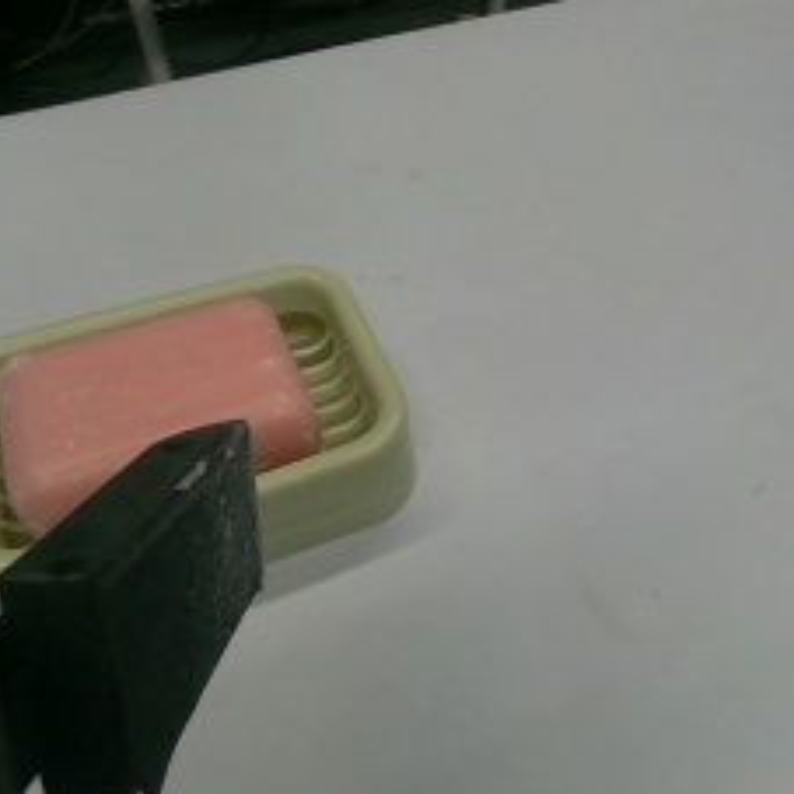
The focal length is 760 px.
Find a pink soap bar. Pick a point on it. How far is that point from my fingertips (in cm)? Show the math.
Where the fingertips would meet: pixel (544, 470), depth: about 11.4 cm
Pink soap bar: pixel (194, 369), depth: about 20.5 cm
Ahead = object depth - fingertip depth = 20.5 - 11.4 = 9.1 cm
Right of the fingertips: about -8.7 cm
Down from the fingertips: about -2.1 cm
Total distance = sqrt(ahead^2 + right^2 + down^2) = sqrt(9.1^2 + (-8.7)^2 + (-2.1)^2) = 12.8 cm
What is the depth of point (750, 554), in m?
0.230
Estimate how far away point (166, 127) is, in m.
0.353
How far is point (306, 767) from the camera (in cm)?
18.7
